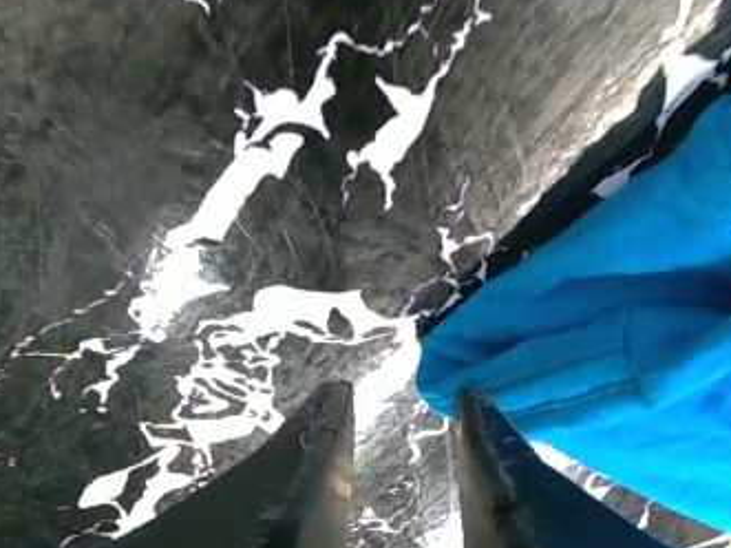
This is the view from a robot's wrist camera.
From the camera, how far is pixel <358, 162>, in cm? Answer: 13.0 centimetres
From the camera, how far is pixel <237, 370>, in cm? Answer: 16.0 centimetres
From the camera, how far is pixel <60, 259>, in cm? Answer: 14.0 centimetres
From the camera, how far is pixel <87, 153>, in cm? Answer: 12.7 centimetres
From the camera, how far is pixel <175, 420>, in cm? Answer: 16.9 centimetres
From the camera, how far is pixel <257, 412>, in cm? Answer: 16.8 centimetres
